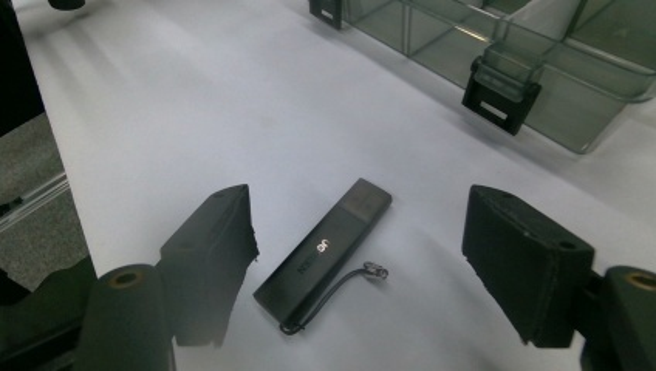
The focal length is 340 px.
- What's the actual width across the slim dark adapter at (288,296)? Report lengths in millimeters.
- 17 mm
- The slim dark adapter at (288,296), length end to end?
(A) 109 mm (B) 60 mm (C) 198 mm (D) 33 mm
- (B)
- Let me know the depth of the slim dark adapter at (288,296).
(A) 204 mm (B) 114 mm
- (B)
